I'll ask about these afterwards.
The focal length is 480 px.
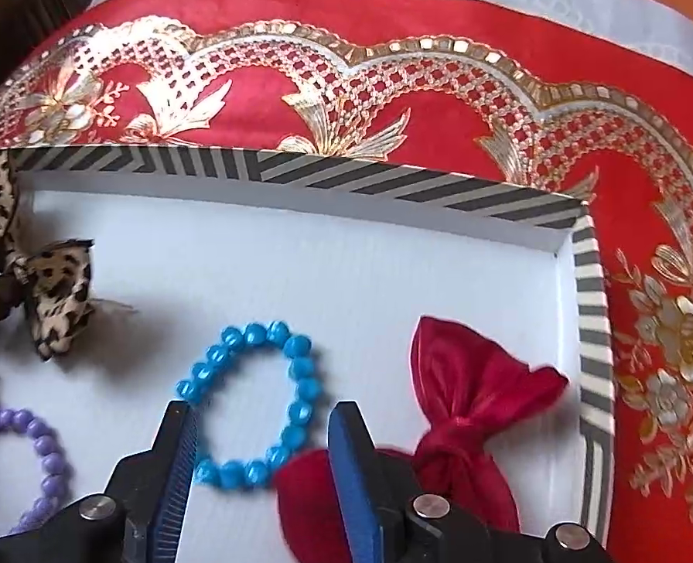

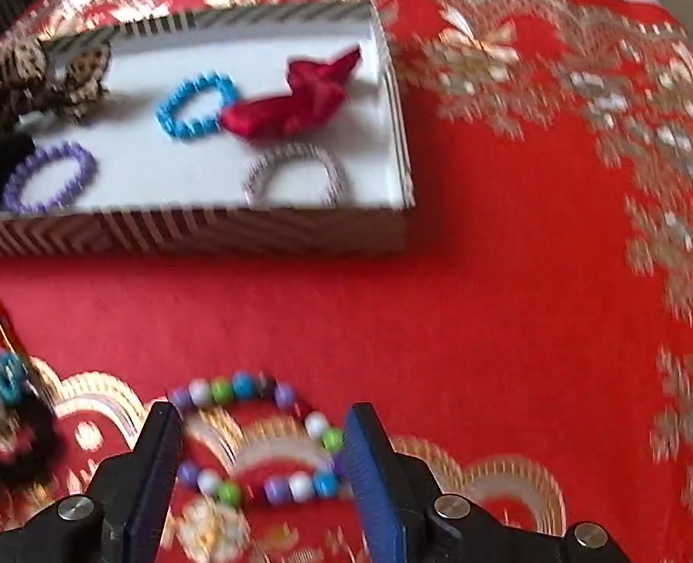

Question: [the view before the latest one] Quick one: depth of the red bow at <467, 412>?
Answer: 15.6 centimetres

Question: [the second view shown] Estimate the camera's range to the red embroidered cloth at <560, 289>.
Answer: 22.5 centimetres

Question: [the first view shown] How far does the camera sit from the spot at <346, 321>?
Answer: 19.3 centimetres

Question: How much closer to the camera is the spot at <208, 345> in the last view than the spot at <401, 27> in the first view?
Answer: 5.2 centimetres

